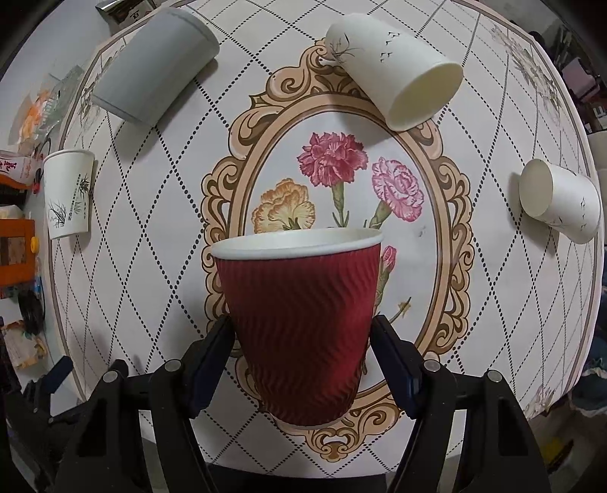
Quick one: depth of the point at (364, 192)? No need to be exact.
15 cm
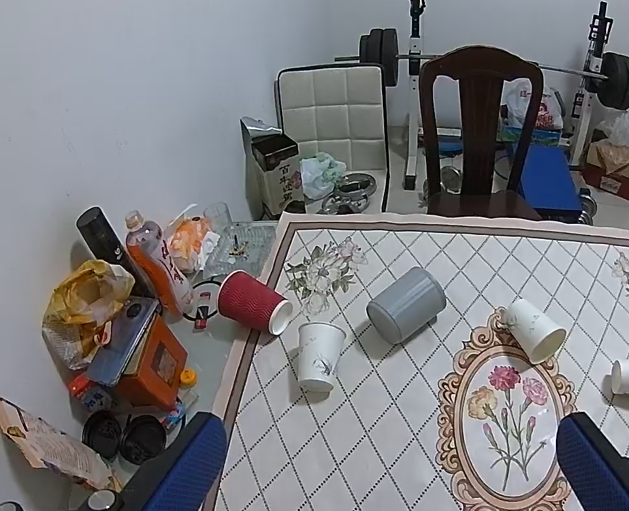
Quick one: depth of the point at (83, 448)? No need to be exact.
48 cm
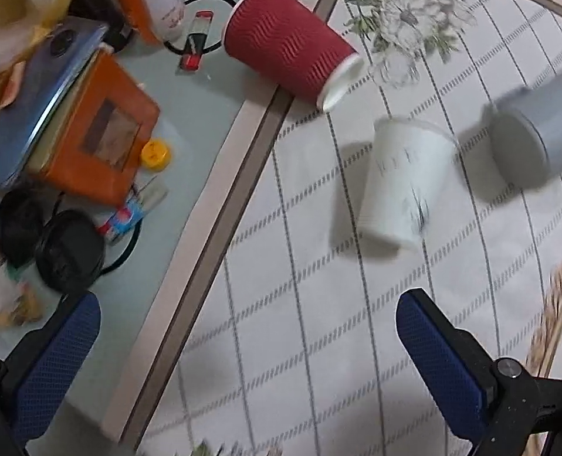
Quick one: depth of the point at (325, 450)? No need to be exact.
27 cm
